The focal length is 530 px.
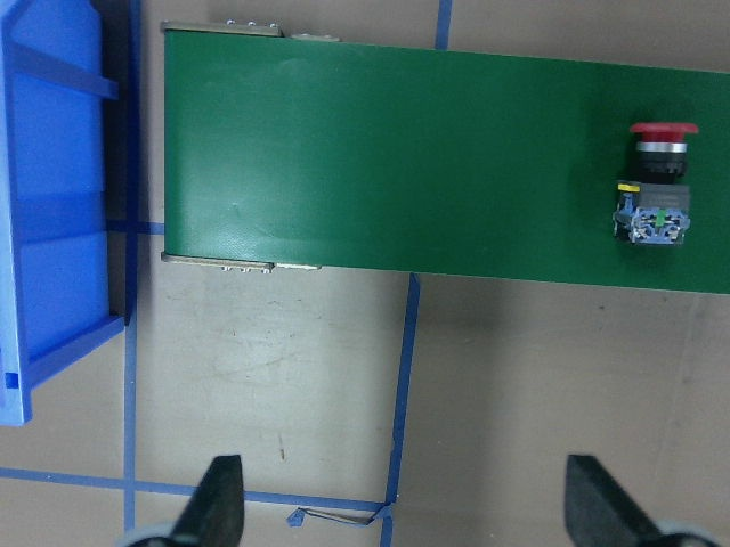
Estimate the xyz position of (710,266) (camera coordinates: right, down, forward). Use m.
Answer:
(0.242, -0.007, 0.374)

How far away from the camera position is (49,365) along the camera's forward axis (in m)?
0.349

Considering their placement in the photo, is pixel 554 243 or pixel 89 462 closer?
pixel 554 243

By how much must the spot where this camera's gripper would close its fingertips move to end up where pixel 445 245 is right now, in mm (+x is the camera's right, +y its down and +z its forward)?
(42, -79, 209)

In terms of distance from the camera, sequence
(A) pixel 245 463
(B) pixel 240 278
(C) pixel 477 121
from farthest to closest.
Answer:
(A) pixel 245 463 → (B) pixel 240 278 → (C) pixel 477 121

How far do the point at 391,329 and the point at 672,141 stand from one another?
249mm

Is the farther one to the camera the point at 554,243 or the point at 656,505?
the point at 656,505

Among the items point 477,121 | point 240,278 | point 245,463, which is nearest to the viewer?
point 477,121

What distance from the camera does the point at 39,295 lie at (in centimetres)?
34.5

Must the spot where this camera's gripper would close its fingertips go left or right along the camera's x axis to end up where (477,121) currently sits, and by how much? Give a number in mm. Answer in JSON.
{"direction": "right", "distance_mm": 61}

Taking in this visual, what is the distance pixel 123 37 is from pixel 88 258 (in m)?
0.175

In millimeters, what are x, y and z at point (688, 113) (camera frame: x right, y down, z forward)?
(216, -110, 356)

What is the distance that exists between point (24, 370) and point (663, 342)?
1.580 feet

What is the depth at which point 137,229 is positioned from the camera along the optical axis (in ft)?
1.444

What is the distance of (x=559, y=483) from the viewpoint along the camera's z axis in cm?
48.0

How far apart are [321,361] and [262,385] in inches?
2.21

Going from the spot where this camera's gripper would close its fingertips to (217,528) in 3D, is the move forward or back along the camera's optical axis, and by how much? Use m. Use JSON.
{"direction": "back", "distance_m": 0.040}

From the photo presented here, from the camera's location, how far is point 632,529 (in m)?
0.110

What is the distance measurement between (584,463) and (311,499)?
0.396 m

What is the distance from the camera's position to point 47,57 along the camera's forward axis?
0.326m

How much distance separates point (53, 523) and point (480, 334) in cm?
43.4

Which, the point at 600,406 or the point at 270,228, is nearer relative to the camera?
the point at 270,228

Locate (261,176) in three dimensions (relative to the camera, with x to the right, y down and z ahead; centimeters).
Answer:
(-7.3, -6.9, 36.4)

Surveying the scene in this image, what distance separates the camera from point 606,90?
13.86 inches

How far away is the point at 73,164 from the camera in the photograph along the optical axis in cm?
38.0

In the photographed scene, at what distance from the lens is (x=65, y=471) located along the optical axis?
0.483 meters

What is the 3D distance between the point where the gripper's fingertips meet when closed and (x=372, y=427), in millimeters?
321
